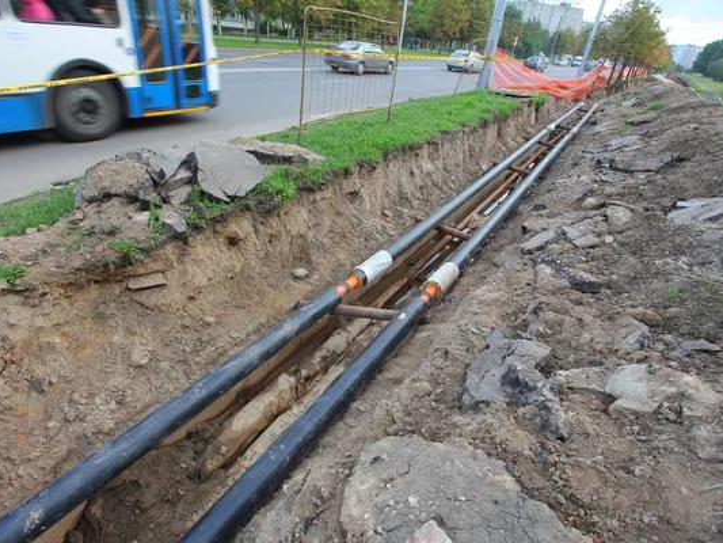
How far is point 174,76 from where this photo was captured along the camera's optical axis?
26.6ft

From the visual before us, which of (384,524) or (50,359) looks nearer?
(384,524)

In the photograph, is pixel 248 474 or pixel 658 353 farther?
pixel 658 353

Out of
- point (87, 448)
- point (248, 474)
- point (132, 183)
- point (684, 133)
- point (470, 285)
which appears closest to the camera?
point (248, 474)

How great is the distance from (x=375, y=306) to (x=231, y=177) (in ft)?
7.57

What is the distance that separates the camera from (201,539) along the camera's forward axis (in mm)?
2412

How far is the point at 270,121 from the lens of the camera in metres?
9.15

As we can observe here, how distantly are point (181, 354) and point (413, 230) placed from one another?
3.38 metres

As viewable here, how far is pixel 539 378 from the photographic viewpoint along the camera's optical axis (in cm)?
303

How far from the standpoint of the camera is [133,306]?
13.1ft

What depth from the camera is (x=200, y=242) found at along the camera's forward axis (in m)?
4.38

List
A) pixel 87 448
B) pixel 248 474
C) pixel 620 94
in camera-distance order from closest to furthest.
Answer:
pixel 248 474 < pixel 87 448 < pixel 620 94

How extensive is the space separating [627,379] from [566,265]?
6.59ft

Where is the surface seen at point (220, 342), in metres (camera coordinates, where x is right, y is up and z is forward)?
(-1.40, -0.71, 4.33)

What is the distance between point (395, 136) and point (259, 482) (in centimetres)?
611

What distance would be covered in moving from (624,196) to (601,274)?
296 centimetres

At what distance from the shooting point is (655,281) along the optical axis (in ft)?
14.1

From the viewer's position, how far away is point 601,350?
3.45 m

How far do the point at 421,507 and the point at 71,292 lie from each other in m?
3.24

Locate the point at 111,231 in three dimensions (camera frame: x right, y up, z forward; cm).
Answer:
(-227, 36, 396)

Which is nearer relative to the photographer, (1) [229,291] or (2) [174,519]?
(2) [174,519]

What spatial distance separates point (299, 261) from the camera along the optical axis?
18.0 feet

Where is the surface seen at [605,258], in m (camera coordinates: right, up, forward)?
(2.74, 0.15, 4.92)
